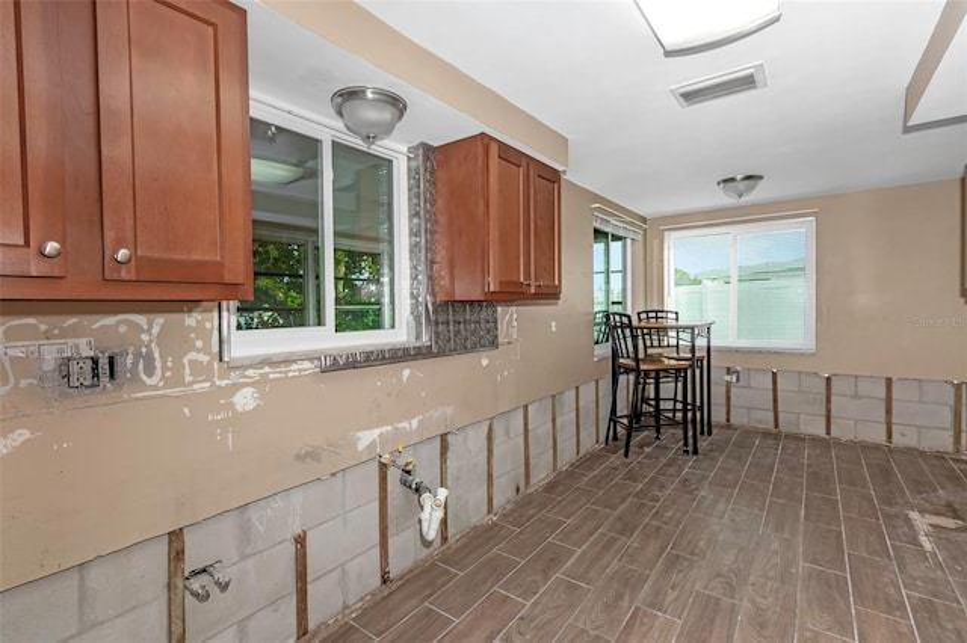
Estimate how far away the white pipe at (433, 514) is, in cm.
188.6
